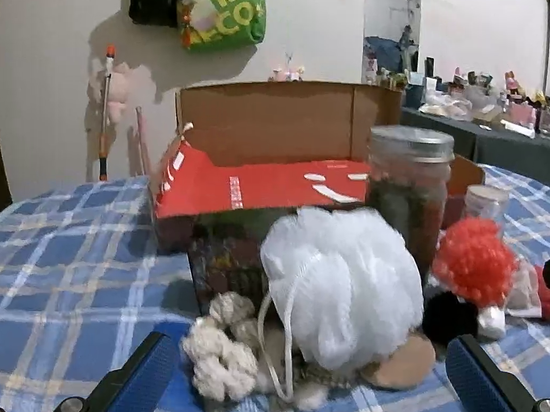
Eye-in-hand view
To give the pouf more sideways clearance from the knot, which way should the pouf be slid in the image, left or right?
[A] right
[B] left
[A]
If a spotlight sweeping sideways lit the pouf first and then the knot, which way was it moving, right or left?
[A] left
[B] right
[A]
